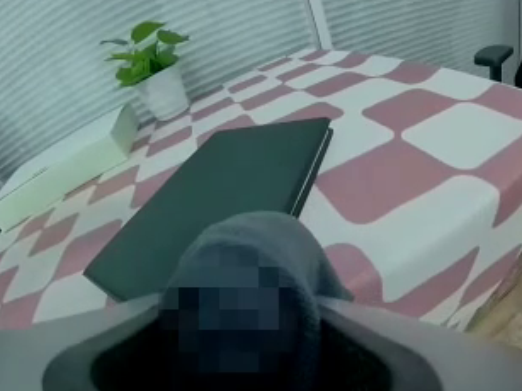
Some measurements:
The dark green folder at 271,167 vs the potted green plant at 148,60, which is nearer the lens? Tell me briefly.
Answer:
The dark green folder, I think.
